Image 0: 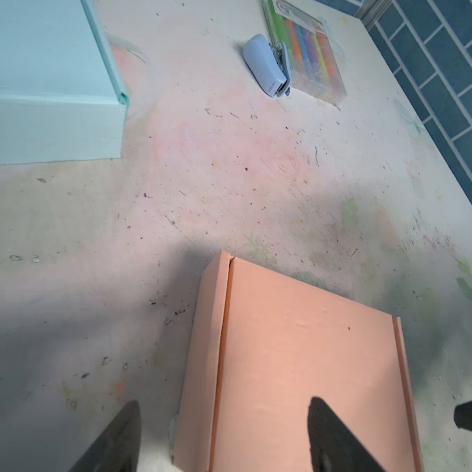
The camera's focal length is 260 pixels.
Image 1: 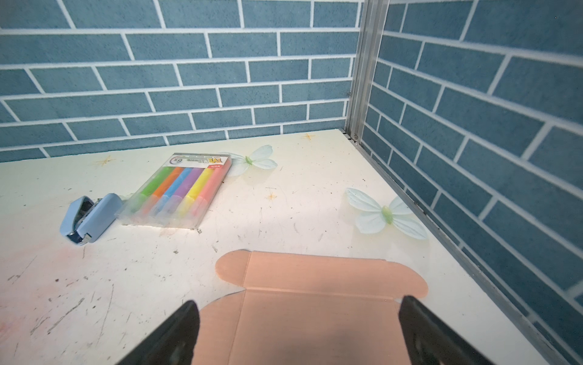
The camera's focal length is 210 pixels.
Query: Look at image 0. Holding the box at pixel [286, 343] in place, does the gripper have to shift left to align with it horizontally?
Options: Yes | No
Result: No
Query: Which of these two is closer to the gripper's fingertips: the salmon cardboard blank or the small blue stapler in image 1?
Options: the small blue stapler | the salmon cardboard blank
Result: the salmon cardboard blank
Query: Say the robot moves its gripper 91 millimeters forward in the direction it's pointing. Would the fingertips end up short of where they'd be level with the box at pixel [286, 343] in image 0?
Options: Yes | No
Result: No
